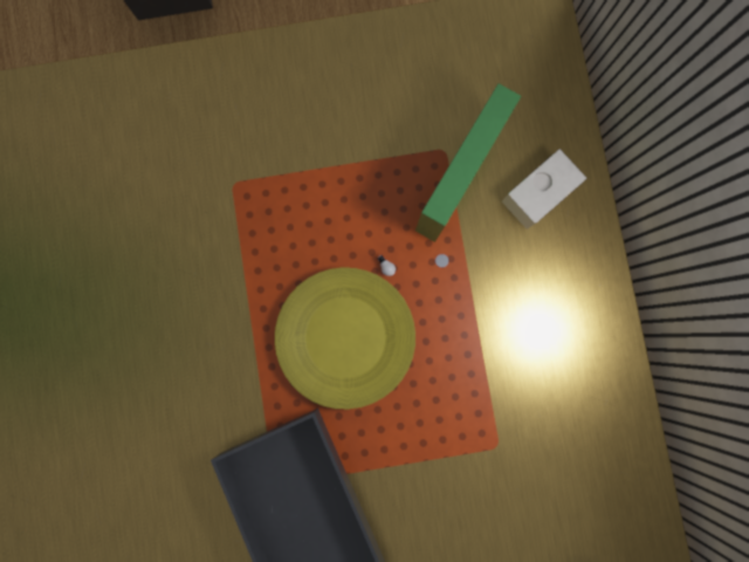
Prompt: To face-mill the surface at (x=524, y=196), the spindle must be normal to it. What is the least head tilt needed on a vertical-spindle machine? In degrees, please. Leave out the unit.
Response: 0

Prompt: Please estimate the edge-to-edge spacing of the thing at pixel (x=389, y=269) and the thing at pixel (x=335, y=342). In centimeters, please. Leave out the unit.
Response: 1

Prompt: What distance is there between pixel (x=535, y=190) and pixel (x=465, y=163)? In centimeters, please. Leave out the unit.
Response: 16

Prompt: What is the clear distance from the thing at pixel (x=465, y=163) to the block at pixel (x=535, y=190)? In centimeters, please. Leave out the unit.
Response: 6

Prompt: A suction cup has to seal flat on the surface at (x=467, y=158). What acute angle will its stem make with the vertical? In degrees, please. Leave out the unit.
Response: 0

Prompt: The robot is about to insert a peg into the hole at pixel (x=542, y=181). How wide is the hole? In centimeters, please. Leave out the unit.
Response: 3

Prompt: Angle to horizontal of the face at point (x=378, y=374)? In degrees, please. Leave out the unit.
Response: 20

